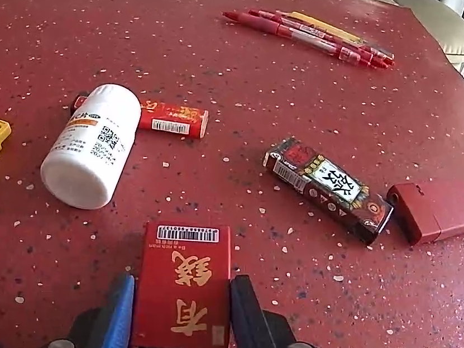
Prompt: How wide is the white bottle at (81, 170) where the fingers would close on it?
A: 3 cm B: 2 cm C: 1 cm
Response: A

Prompt: depth of the red box at (180, 316)
A: 11 cm B: 16 cm
Response: A

Prompt: Range to the white bottle at (81, 170)?
A: 5 cm B: 8 cm C: 22 cm D: 13 cm
Response: D

Prompt: Please estimate how far the red box at (180, 316) lies from the white bottle at (81, 170).
A: 3 cm B: 7 cm
Response: B

